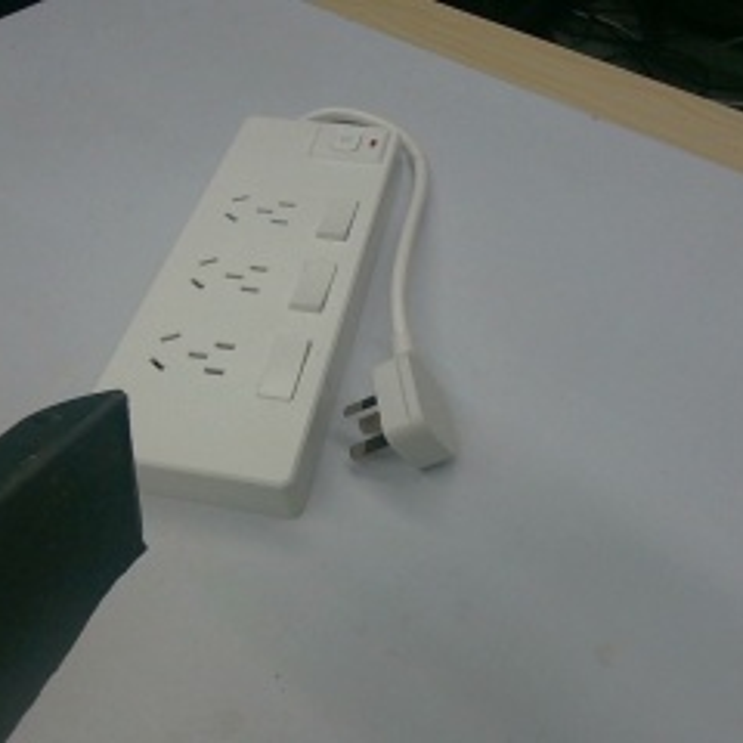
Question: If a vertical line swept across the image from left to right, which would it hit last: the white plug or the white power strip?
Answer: The white plug

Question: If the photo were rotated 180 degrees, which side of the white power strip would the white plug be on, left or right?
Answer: Left

